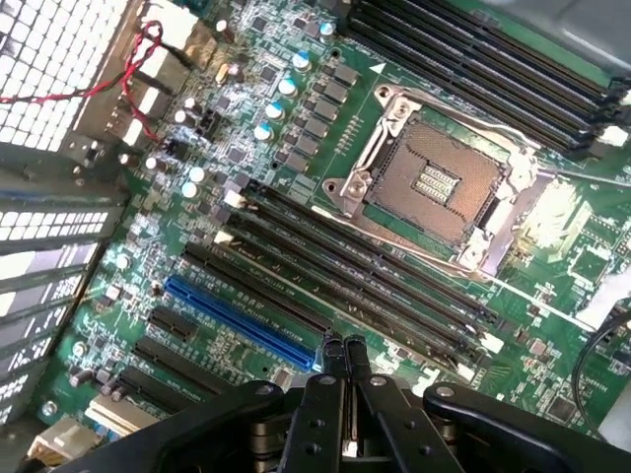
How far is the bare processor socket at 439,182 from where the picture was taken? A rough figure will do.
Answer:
Roughly 20 cm from the viewpoint.
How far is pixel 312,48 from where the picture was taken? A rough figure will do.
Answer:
Roughly 20 cm from the viewpoint.
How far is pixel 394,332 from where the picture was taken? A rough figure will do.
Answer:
Roughly 21 cm from the viewpoint.
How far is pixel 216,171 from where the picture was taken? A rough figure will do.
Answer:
Roughly 21 cm from the viewpoint.
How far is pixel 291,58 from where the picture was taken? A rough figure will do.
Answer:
Roughly 20 cm from the viewpoint.
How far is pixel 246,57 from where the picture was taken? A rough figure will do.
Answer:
Roughly 21 cm from the viewpoint.
